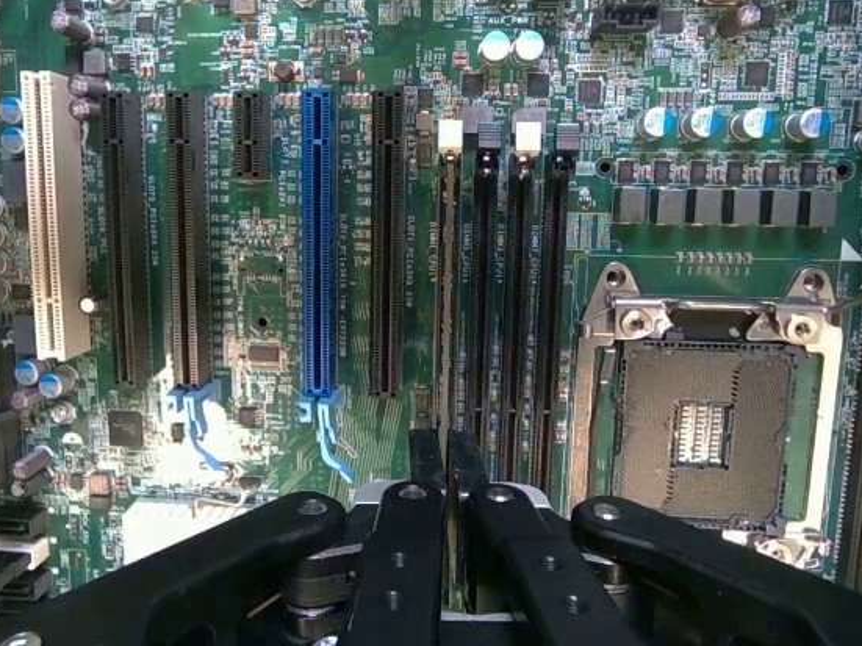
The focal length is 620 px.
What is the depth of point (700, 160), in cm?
17.5
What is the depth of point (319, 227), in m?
0.179
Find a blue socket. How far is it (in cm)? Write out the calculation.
Position in the image: (313, 238)
Edge pixels: (318, 88), (320, 398)
Size in pixels = √((320 - 318)² + (398 - 88)²) = 310 px
True size ≈ 9.0 cm
Distance from the camera = focal length · true size / size in pixels = 620 · 9.0 / 310 = 18.0 cm
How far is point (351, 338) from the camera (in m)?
0.191
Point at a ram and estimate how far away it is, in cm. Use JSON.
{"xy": [446, 279], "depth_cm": 18.2}
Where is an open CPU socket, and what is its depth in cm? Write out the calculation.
Position in the image: (706, 426)
Edge pixels: (576, 389), (834, 416)
Size in pixels = √((834 - 576)² + (416 - 389)²) = 259 px
True size ≈ 7.6 cm
Distance from the camera = focal length · true size / size in pixels = 620 · 7.6 / 259 = 18.2 cm
